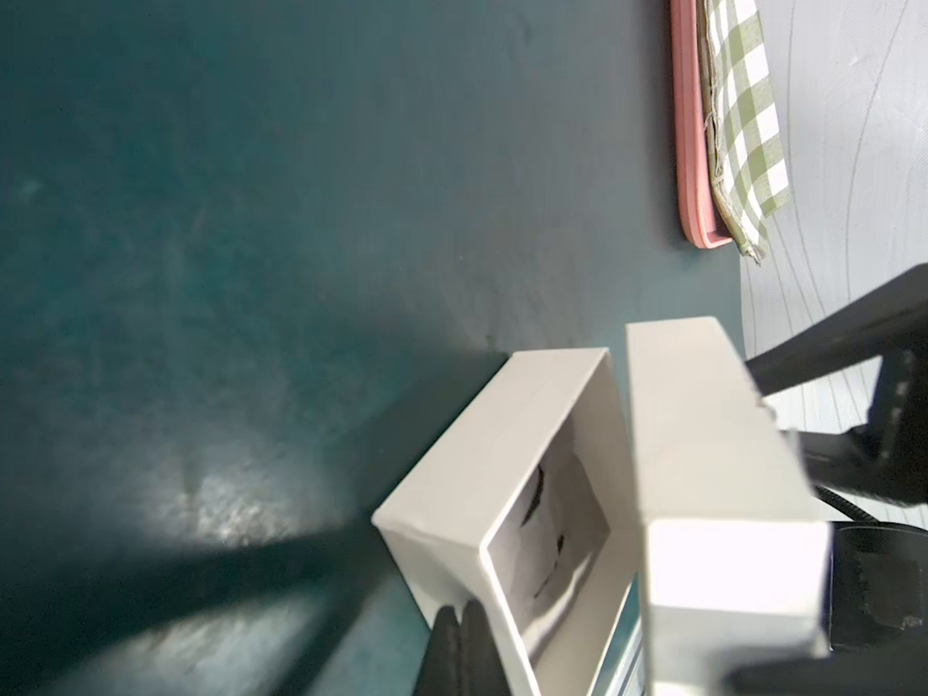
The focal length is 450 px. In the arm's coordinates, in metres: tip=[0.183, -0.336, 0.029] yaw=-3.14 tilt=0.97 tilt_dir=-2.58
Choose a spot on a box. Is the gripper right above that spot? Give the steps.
Box: pixel (753, 614)
Spot straight below the gripper: (392, 605)
Gap right in the picture ~ 0.030 m
Gap up in the picture ~ 0.007 m
Picture right, in the arm's axes = (cos(yaw), sin(yaw)) = (cos(-3.14), sin(-3.14)) = (-1.000, -0.002)
Picture up, in the arm's axes = (-sin(yaw), cos(yaw)) = (0.002, -1.000)
Move = gap right * picture right + gap up * picture up = 0.030 * (-1.000, -0.002) + 0.007 * (0.002, -1.000) = (-0.030, -0.007) m
New position = tip + move = (0.183, -0.336) + (-0.030, -0.007) = (0.153, -0.343) m
Length of the move = sqrt((-0.030)**2 + (-0.007)**2) = 0.031 m
Lined up (within 0.02 m)? 0.031 >= 0.02, so no
